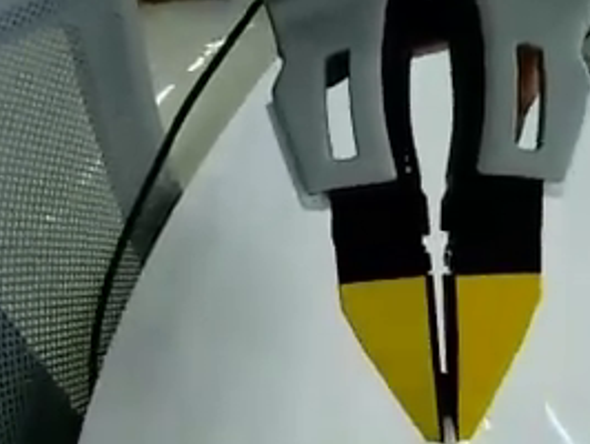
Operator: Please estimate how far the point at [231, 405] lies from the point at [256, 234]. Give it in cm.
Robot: 11.2
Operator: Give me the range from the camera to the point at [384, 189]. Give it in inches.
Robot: 4.3
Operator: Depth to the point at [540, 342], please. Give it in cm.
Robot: 27.0
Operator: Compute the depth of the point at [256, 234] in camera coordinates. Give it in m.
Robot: 0.280
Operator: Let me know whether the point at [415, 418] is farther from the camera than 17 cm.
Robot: No
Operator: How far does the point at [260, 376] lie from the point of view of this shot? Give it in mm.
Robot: 208
